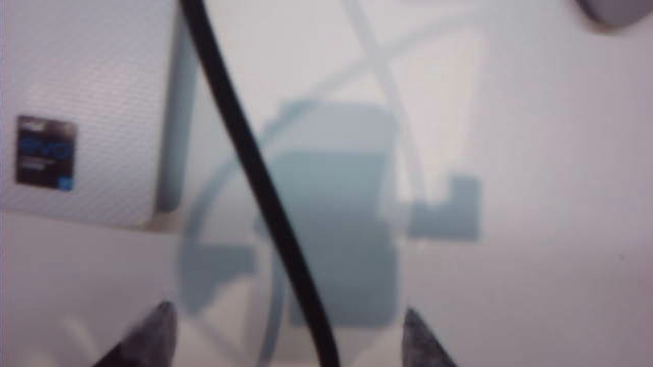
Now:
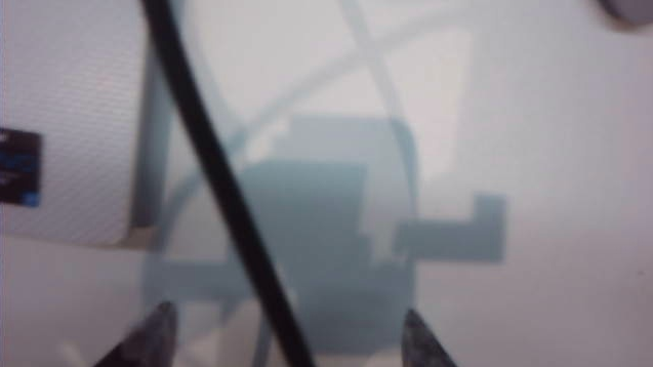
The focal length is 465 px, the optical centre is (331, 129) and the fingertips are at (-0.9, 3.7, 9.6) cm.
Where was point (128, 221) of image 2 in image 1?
[153, 205]
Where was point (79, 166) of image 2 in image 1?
[110, 154]
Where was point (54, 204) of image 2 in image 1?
[86, 188]
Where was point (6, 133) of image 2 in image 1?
[43, 123]
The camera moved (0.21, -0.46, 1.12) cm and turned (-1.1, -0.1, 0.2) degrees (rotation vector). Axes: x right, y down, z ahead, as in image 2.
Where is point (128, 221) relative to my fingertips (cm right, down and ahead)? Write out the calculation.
In image 1: (153, 205)
Lens distortion: small
Corrected for the turn = (153, 205) rotated by (1.1, 0.1, -0.2) degrees = (155, 196)
Disparity in x = 155 - 128 = 27 px
Pixels from centre = 155 - 331 = -176 px
Depth = (focal length × move right - pixels from centre × move ahead) / disparity = (465 × 0.21 - (-176) × 1.12) / 27 = (97.65 - (-197.12)) / 27 = 294.77 / 27 = 10.9 cm
Right of the camera = (x - centre x) × depth / focal length = (128 - 331) × 10.9 / 465 = -4.8 cm
Down from the camera = (y - centre y) × depth / focal length = (221 - 129) × 10.9 / 465 = 2.2 cm
Offset = (right, down, depth) - fingertips = (-4.8, 2.2, 10.9) - (-0.9, 3.7, 9.6) = (-3.9, -1.5, 1.3) cm
Is that point where the fingertips would close? no
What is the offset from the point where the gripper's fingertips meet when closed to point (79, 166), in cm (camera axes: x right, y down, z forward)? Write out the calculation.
In image 1: (110, 154)
Lens distortion: small
Corrected for the turn = (110, 154) rotated by (1.1, 0.1, -0.2) degrees = (111, 146)
Disparity in x = 111 - 79 = 32 px
Pixels from centre = 111 - 331 = -220 px
Depth = (focal length × move right - pixels from centre × move ahead) / disparity = (465 × 0.21 - (-220) × 1.12) / 32 = (97.65 - (-246.4)) / 32 = 344.05 / 32 = 10.8 cm
Right of the camera = (x - centre x) × depth / focal length = (79 - 331) × 10.8 / 465 = -5.9 cm
Down from the camera = (y - centre y) × depth / focal length = (166 - 129) × 10.8 / 465 = 0.9 cm
Offset = (right, down, depth) - fingertips = (-5.9, 0.9, 10.8) - (-0.9, 3.7, 9.6) = (-5.0, -2.8, 1.2) cm
Is that point where the fingertips would close? no
